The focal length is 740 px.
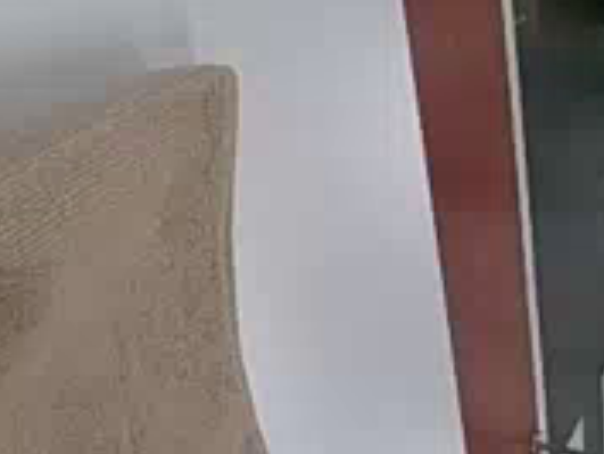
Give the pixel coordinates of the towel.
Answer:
(110, 325)

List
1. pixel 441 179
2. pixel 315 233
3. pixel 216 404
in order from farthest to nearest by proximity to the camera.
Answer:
1. pixel 441 179
2. pixel 315 233
3. pixel 216 404

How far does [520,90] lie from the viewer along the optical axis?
3.156 meters

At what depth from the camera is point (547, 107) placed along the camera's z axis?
3.445 m

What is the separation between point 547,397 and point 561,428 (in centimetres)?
27.3

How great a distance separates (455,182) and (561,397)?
1561 millimetres

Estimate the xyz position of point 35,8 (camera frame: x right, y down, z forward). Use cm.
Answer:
(-10.3, -8.5, 27.5)

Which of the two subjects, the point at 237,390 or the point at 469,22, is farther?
the point at 469,22

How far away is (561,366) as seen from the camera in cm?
373.6

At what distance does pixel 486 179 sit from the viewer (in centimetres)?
295.5

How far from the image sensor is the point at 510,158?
10.253 ft

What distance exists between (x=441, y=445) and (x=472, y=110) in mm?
2344

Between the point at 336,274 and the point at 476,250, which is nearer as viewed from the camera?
the point at 336,274

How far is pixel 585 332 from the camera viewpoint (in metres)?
4.026

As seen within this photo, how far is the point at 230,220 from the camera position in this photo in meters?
0.358

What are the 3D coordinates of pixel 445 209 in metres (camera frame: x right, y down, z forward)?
(0.483, -0.059, 2.690)

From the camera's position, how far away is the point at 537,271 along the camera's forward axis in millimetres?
3417

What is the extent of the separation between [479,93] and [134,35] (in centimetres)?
266.6
